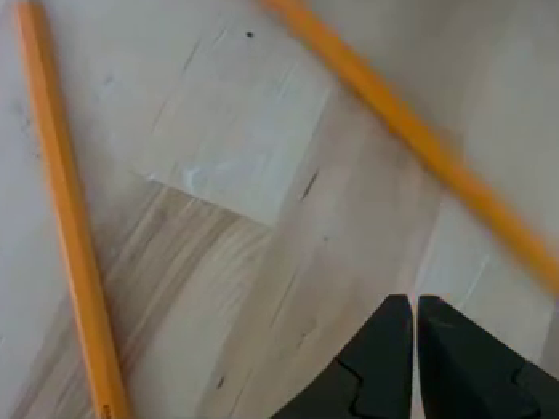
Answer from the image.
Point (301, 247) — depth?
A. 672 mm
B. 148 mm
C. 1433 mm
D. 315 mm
B

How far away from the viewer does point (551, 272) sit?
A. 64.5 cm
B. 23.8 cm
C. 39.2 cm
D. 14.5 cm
D

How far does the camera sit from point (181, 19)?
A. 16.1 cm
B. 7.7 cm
A

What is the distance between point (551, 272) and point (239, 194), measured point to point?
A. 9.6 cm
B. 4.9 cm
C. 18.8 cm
A

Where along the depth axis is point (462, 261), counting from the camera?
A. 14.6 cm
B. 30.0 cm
A

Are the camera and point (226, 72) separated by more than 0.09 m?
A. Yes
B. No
A

